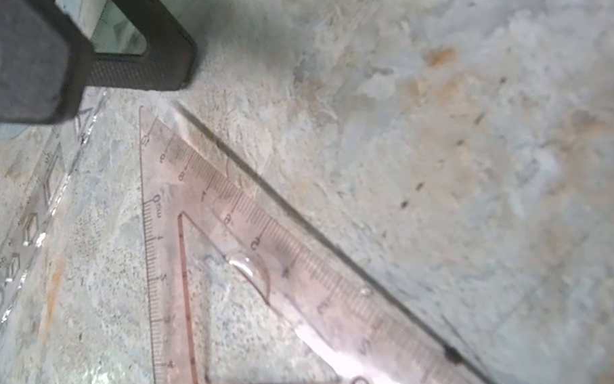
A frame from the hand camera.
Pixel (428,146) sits 88 mm from the camera.
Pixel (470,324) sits 79 mm from the camera.
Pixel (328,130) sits 100 mm from the camera.
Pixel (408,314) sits 82 mm from the camera.
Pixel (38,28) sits 70 mm from the camera.
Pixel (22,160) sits 194 mm from the camera.
